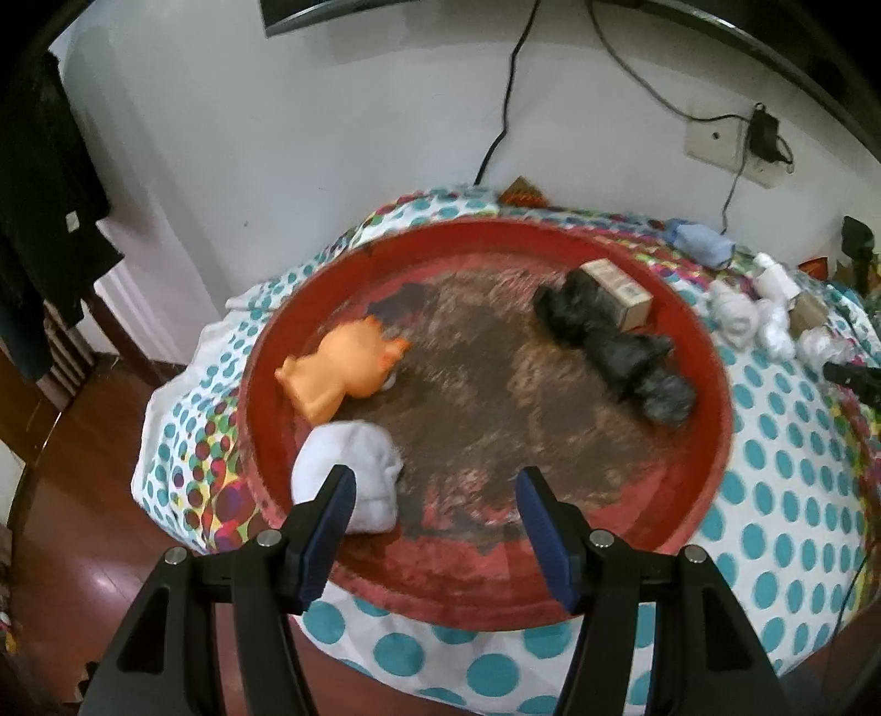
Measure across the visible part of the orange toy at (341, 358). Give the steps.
Actual size ≈ 4.7 cm
Endpoints: (326, 334), (366, 397)
Size in pixels = sqrt((366 - 326)^2 + (397 - 334)^2) = 75 px
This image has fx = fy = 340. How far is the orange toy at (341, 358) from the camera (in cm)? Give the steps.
Depth = focal length * actual size / size in pixels = 340 * 4.7 / 75 = 21.3 cm
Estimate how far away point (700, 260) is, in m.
0.291
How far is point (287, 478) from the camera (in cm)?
18.1
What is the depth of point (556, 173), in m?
0.373
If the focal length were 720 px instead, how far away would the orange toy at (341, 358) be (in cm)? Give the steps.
Depth = focal length * actual size / size in pixels = 720 * 4.7 / 75 = 45.1 cm
